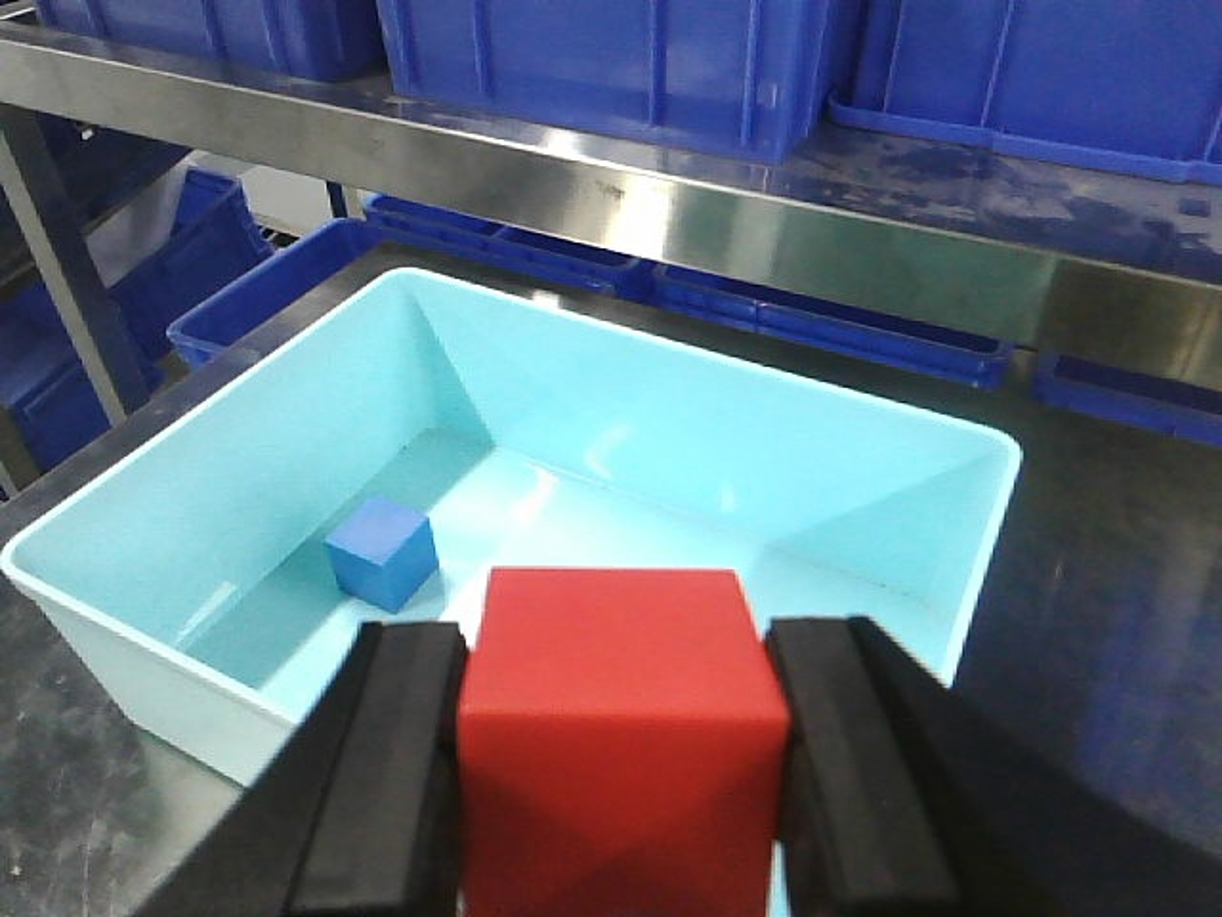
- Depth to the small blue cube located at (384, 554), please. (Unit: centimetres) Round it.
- roughly 42 cm
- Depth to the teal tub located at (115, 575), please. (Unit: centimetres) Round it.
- roughly 38 cm
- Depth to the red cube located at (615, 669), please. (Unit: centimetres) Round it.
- roughly 10 cm
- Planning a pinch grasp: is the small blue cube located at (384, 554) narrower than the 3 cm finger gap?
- no
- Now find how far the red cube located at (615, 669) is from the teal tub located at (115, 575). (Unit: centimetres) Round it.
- roughly 35 cm
